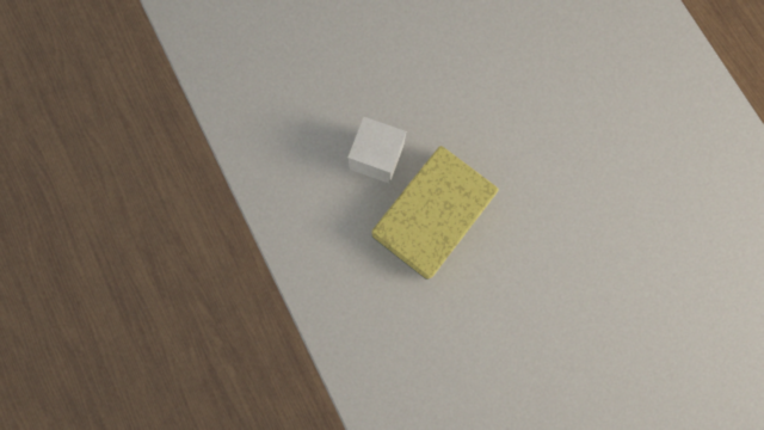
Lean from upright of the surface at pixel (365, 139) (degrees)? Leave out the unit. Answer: 90
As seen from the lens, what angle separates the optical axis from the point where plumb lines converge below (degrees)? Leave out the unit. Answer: 10
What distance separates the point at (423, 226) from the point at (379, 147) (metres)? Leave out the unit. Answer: 0.088
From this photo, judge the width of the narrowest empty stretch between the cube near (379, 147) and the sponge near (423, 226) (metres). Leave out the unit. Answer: 0.018
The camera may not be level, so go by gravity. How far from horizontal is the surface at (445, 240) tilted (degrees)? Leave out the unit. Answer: 0
